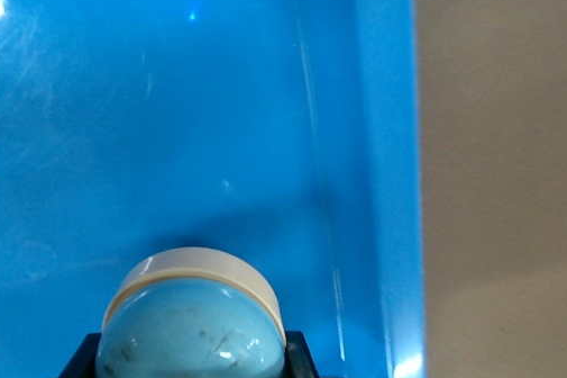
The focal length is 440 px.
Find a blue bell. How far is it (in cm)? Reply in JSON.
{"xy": [194, 353], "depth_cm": 11.4}
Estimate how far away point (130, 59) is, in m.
0.139
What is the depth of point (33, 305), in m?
0.179
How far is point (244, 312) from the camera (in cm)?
12.3
